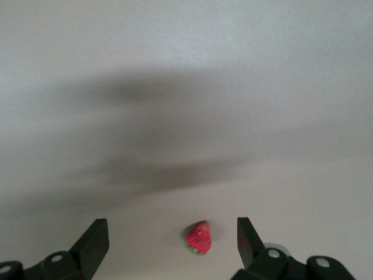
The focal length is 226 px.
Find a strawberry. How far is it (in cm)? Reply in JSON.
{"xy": [199, 238], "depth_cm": 27.4}
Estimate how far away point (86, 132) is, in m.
0.242
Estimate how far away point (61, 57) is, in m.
0.216
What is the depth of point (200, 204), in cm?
27.8
